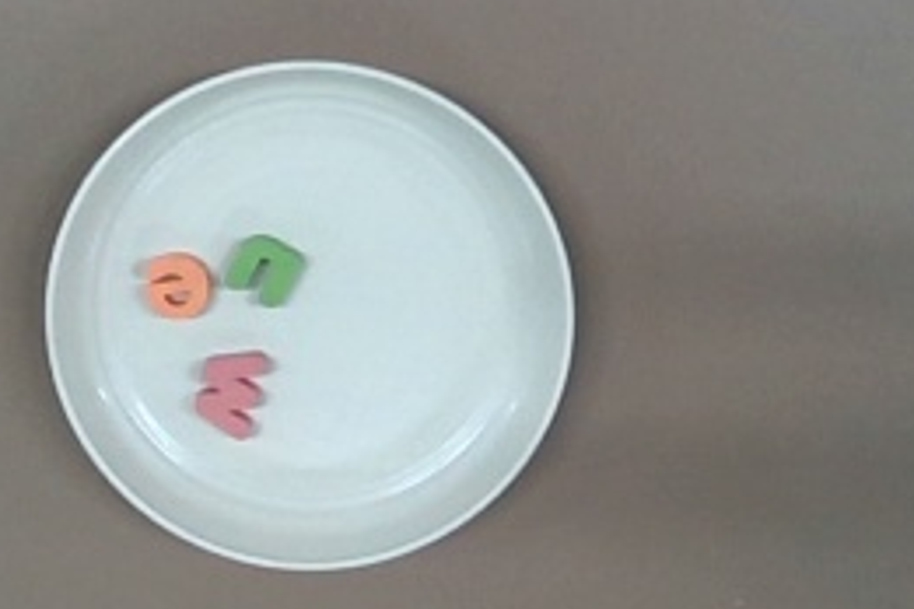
how wide the beige plate is?
A: 42.0cm
B: 9.4cm
C: 19.9cm
D: 88.9cm
C
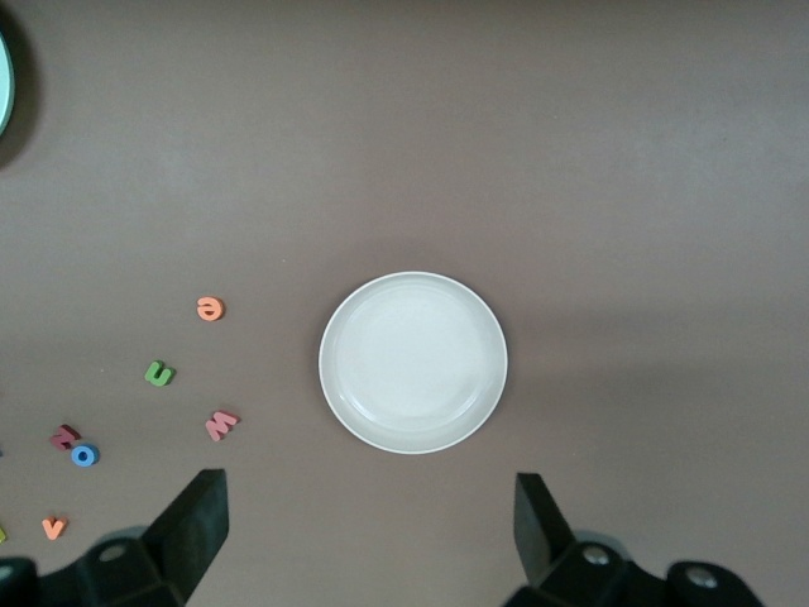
how wide the empty beige plate is?
A: 53.5cm
B: 32.6cm
C: 19.9cm
D: 12.1cm
C
